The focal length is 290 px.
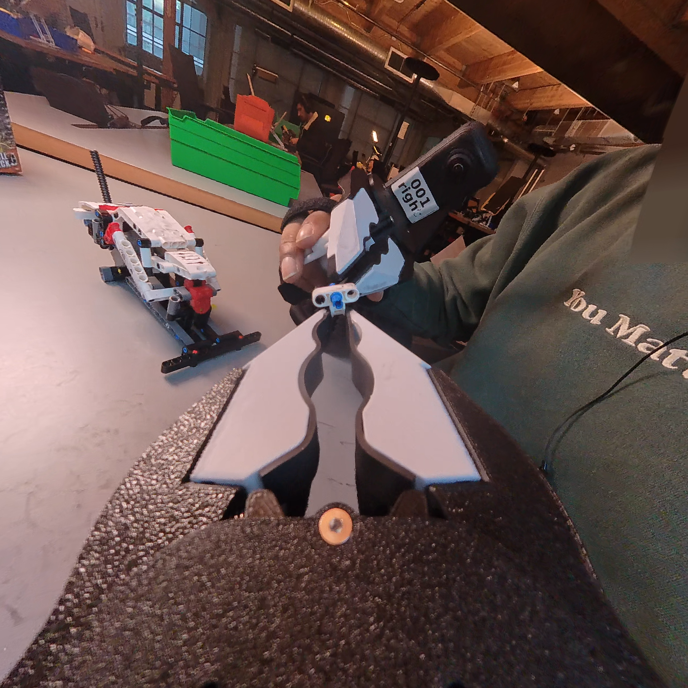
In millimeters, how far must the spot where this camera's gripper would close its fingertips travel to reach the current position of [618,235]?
267

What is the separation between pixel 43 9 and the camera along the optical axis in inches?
84.66

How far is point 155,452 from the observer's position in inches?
2.72

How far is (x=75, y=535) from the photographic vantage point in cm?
14.5

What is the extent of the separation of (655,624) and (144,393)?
0.335 m

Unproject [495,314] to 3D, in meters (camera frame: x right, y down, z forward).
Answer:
(0.161, -0.031, 0.306)

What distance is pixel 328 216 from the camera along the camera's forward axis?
9.27 inches

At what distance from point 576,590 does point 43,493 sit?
8.96 inches

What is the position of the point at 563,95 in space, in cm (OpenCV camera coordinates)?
(360.0, -408.2, 474.2)

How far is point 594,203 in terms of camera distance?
0.940ft

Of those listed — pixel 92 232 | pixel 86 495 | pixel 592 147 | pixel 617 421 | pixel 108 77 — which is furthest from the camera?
pixel 592 147

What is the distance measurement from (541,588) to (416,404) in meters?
0.045

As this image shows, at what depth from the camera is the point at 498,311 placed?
303mm

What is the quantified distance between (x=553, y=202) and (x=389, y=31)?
7014mm

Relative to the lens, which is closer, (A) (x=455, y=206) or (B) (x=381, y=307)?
(A) (x=455, y=206)

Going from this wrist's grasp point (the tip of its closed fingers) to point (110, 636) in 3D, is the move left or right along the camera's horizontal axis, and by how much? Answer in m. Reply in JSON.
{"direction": "left", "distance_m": 0.032}

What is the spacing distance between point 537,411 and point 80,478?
309 millimetres

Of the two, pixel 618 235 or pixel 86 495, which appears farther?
pixel 618 235

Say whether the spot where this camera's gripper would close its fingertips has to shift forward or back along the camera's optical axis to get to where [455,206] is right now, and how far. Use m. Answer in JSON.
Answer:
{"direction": "forward", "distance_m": 0.091}

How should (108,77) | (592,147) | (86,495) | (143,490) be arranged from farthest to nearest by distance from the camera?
(592,147) → (108,77) → (86,495) → (143,490)

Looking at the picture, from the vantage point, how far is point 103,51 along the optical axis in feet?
9.895

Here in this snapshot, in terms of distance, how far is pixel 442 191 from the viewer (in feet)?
0.790

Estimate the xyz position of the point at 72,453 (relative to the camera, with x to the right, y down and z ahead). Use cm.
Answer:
(-16.2, 6.5, 17.2)

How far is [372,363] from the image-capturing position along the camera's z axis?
10.0 centimetres

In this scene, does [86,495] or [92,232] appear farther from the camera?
[92,232]

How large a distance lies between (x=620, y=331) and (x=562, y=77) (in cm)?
503.7

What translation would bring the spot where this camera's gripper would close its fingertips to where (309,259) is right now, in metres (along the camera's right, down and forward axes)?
(-0.025, -0.047, 0.058)
